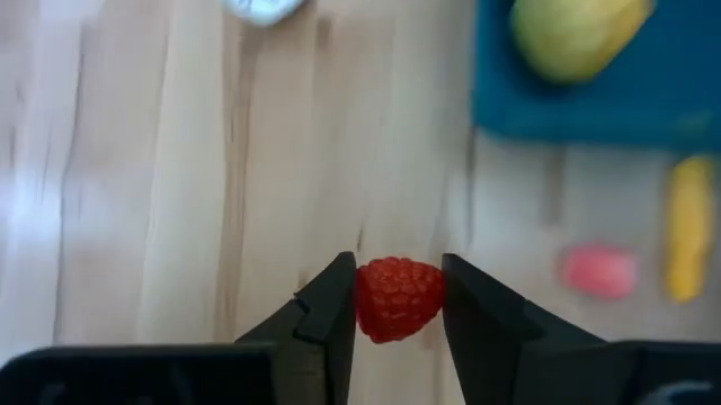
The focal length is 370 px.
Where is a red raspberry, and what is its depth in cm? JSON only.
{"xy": [397, 297], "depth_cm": 10.2}
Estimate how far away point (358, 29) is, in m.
0.212
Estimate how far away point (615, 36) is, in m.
0.151
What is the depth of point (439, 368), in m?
0.188
